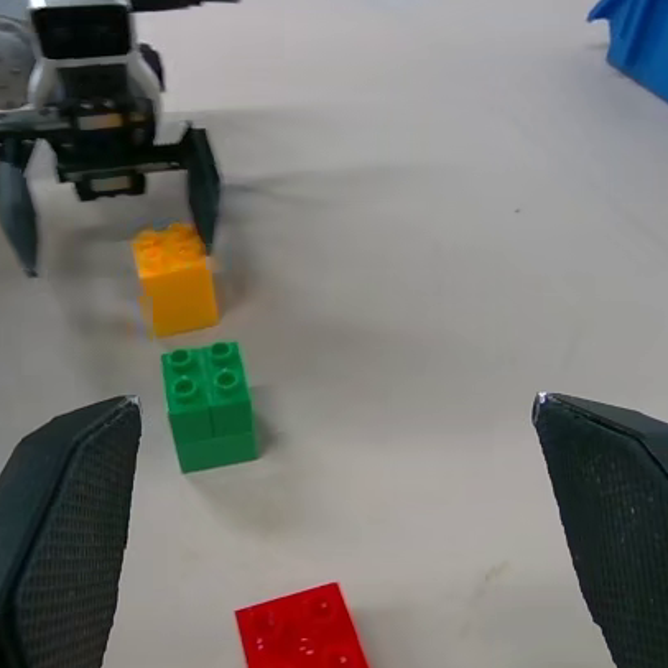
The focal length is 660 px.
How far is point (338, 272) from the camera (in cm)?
33.5
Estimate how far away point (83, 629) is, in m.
0.074
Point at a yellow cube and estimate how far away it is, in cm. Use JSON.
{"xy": [173, 262], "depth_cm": 28.6}
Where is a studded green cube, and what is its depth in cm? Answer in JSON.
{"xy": [206, 382], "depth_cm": 23.2}
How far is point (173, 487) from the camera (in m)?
0.251
